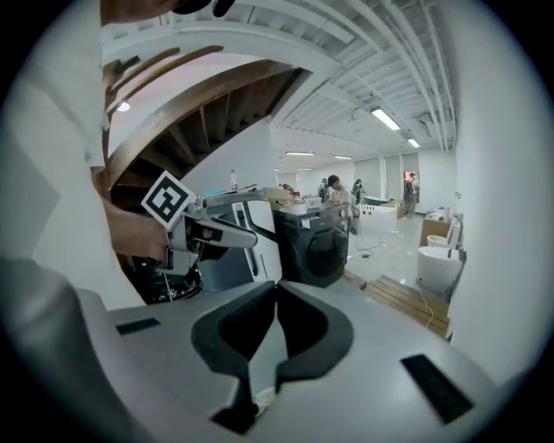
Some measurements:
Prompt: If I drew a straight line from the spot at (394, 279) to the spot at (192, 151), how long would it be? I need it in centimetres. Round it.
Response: 336

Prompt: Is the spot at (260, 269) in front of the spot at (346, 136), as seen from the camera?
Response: yes

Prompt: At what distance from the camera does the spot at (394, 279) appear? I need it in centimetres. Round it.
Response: 140

